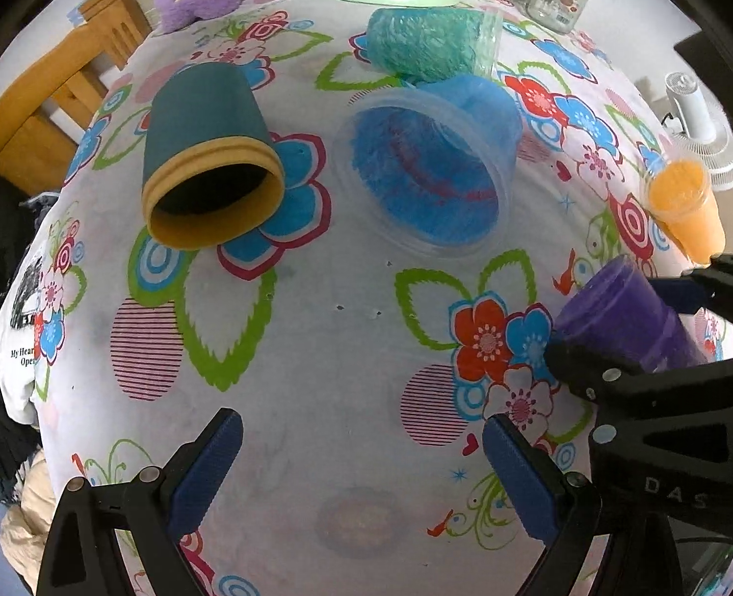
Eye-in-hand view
* **proximity winner the spot at pixel (592, 305) vs the spot at pixel (155, 312):** the spot at pixel (592, 305)
* **measured depth of the spot at pixel (495, 316):** 139 millimetres
* **the spot at pixel (305, 522) depth (from camera):** 114 millimetres
* **the spot at pixel (440, 363) z distance from camera:** 133 millimetres
* **sensor-to-spot at pixel (267, 460) distance:** 121 millimetres
* **camera-to-spot at pixel (565, 322) distance:** 115 millimetres
* **the spot at pixel (592, 305) distance from the spot at pixel (267, 460):** 162 millimetres
* **true distance the spot at pixel (155, 312) to the spot at pixel (565, 322):** 207 millimetres
